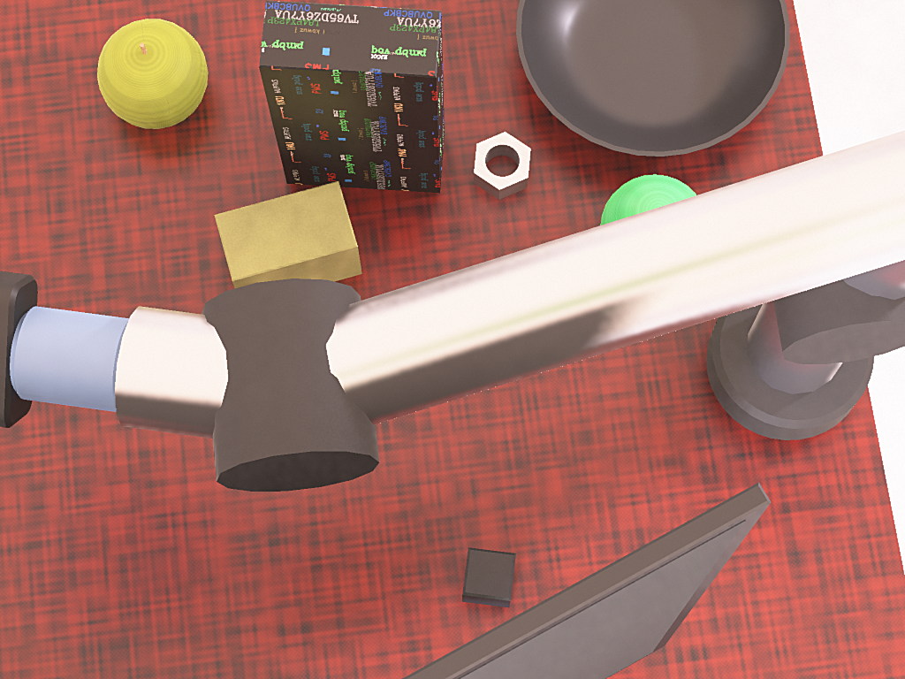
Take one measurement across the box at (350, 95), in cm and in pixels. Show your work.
Real span ≈ 9.5 cm
Edges: (265, 91), (443, 101)
Apparent span = √((443 - 265)² + (101 - 91)²) = 178 px
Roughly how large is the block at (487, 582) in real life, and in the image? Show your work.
Real span ≈ 3.0 cm
Edges: (485, 604), (492, 551)
Apparent span = √((492 - 485)² + (604 - 551)²) = 53 px
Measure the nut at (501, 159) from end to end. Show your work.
Real span ≈ 4.0 cm
Edges: (498, 199), (504, 132)
Apparent span = √((504 - 498)² + (199 - 132)²) = 67 px
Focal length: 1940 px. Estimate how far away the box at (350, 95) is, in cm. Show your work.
Distance from the camera = focal length × real span / apparent span = 1940 × 9.5 / 178 = 103.5 cm
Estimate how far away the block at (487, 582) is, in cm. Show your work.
Distance from the camera = focal length × real span / apparent span = 1940 × 3.0 / 53 = 109.8 cm
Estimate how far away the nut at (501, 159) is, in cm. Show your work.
Distance from the camera = focal length × real span / apparent span = 1940 × 4.0 / 67 = 115.8 cm
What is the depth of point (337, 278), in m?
1.137
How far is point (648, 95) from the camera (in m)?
1.171
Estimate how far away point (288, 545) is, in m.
1.098
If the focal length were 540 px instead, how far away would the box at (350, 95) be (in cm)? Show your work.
Distance from the camera = focal length × real span / apparent span = 540 × 9.5 / 178 = 28.8 cm
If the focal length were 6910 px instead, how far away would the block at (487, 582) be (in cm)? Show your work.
Distance from the camera = focal length × real span / apparent span = 6910 × 3.0 / 53 = 391.1 cm
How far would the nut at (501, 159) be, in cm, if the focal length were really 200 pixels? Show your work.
Distance from the camera = focal length × real span / apparent span = 200 × 4.0 / 67 = 11.9 cm
